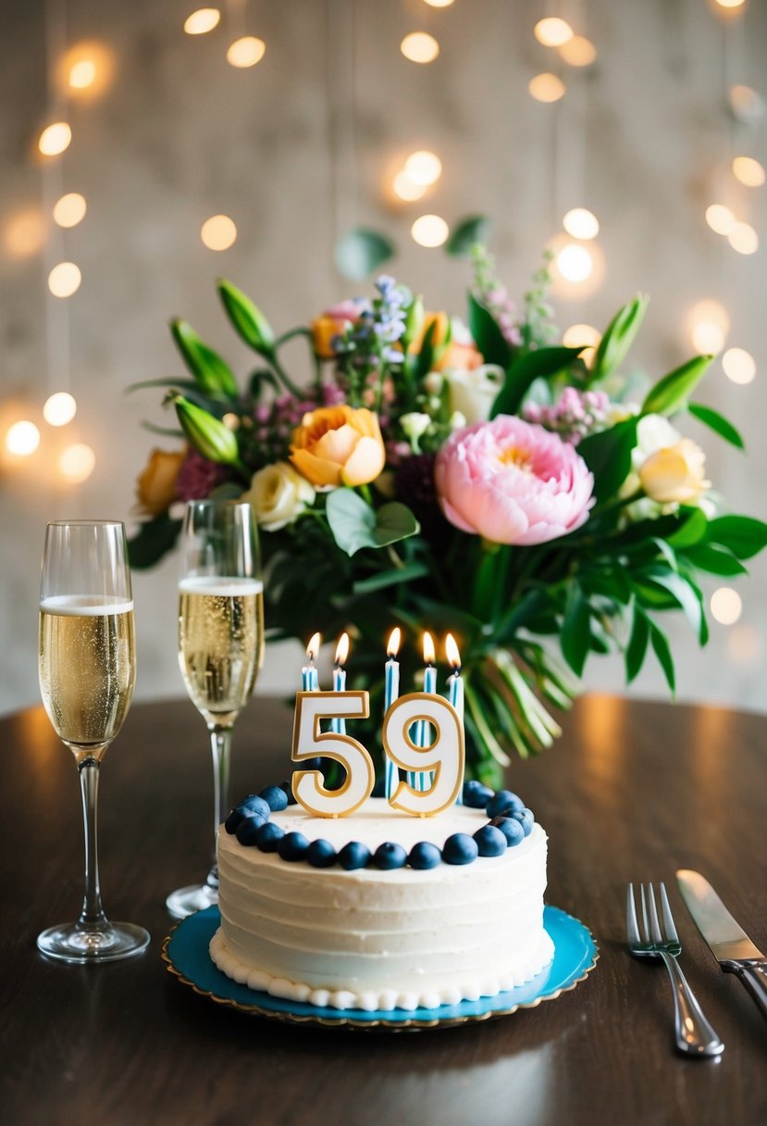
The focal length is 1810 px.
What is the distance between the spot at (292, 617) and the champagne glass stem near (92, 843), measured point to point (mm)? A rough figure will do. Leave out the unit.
313
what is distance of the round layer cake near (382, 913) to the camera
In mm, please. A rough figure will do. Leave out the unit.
875
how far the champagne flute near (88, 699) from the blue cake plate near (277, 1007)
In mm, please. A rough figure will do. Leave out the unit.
210
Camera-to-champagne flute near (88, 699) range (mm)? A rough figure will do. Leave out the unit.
975
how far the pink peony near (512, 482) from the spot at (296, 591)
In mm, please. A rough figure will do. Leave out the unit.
214
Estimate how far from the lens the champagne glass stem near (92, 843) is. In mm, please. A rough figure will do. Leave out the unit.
986
